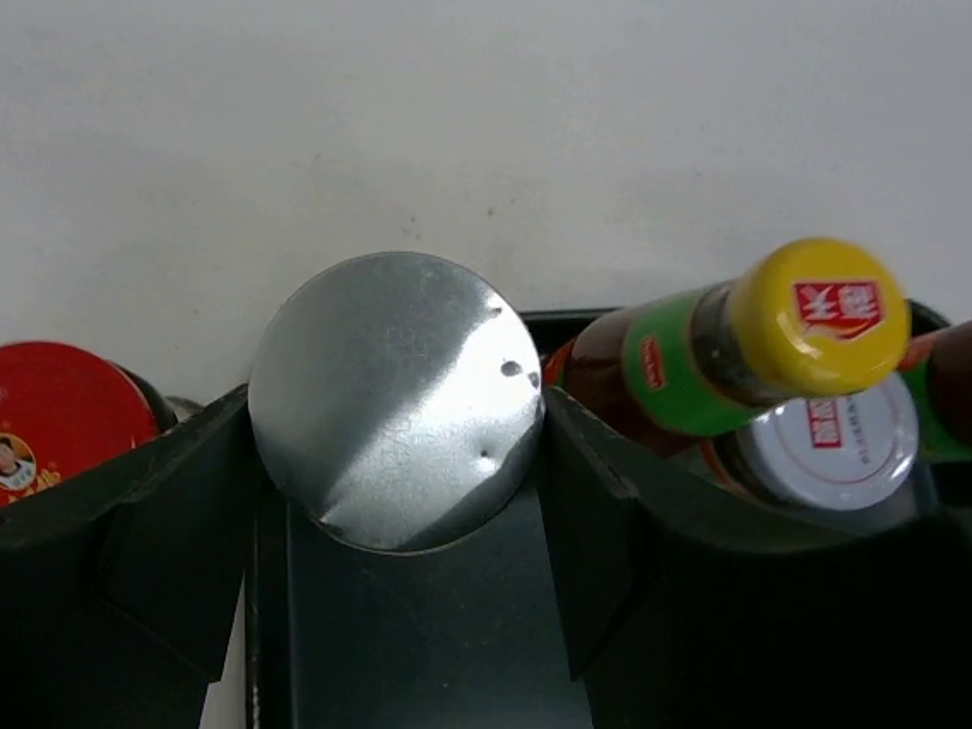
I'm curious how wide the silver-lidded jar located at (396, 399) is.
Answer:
That'd be about 5.8 centimeters.
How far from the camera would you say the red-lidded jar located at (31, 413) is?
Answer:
It's 17.0 centimeters away.
